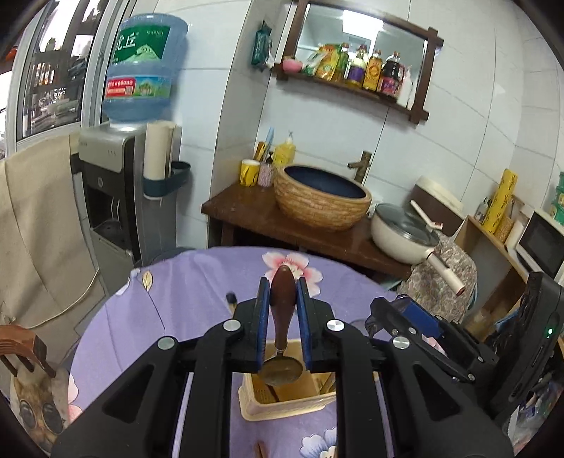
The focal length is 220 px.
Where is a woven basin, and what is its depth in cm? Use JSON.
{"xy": [314, 196], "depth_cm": 65.9}
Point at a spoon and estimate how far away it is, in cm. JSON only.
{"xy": [281, 369], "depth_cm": 13.9}
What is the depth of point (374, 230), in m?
0.719
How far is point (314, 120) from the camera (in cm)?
93.1
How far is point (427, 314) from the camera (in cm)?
15.1
